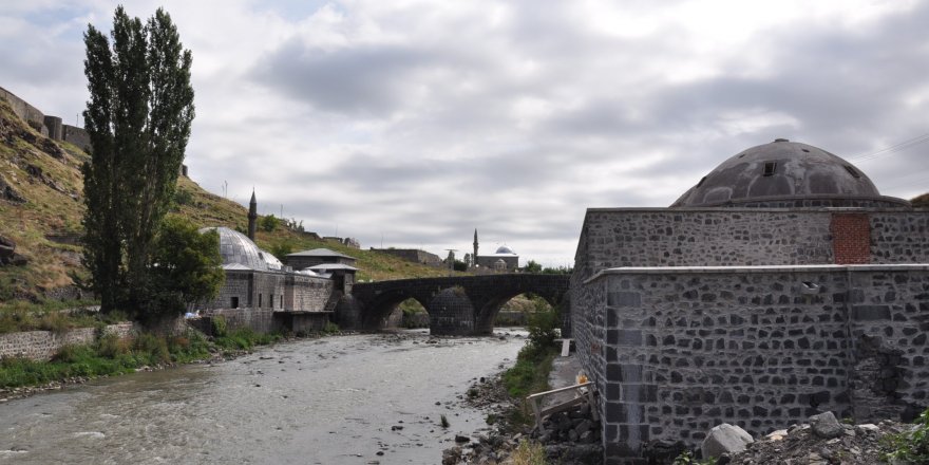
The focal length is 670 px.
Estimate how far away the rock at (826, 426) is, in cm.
639.8
